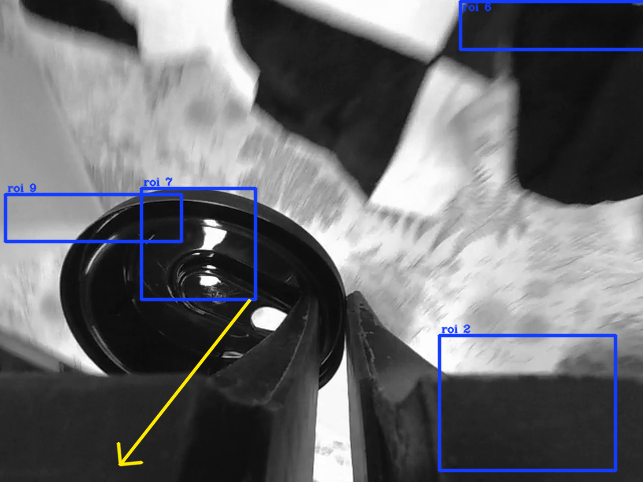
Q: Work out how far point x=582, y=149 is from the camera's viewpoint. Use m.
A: 0.336
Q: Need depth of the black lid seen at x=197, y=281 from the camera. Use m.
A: 0.151
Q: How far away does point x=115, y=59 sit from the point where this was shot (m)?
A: 0.498
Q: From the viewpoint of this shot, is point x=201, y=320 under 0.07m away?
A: No.
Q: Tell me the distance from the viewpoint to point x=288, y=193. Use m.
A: 0.457
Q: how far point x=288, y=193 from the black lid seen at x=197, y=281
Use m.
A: 0.312
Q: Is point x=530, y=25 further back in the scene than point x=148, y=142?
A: No.
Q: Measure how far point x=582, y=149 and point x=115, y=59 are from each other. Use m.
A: 0.487
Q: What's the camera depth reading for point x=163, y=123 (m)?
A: 0.488
